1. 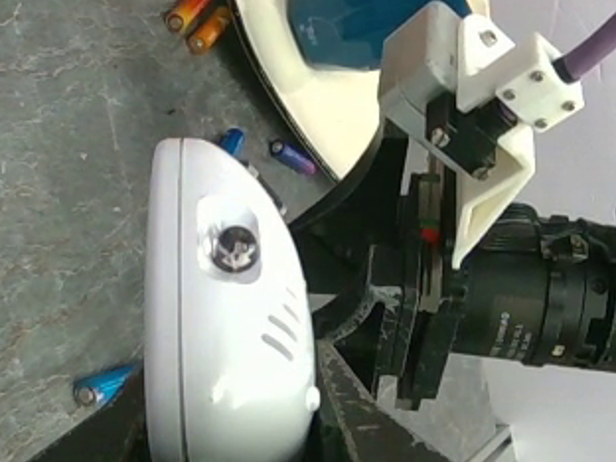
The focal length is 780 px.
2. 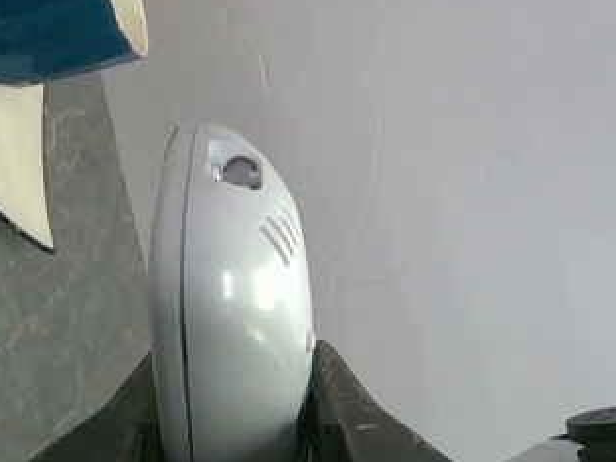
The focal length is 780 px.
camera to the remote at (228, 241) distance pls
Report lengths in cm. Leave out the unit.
8.9
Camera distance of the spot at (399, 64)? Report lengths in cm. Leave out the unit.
82.2
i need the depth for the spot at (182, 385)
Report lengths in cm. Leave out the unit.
8.9
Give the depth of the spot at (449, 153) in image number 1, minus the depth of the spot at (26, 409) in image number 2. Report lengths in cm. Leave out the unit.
-22.0
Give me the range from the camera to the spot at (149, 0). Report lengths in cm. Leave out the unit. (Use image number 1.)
37.2
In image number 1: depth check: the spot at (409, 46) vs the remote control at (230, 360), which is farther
spot at (409, 46)
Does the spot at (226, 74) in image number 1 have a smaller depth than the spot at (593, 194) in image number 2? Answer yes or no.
yes
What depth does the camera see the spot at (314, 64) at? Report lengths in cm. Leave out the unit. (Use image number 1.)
51.5
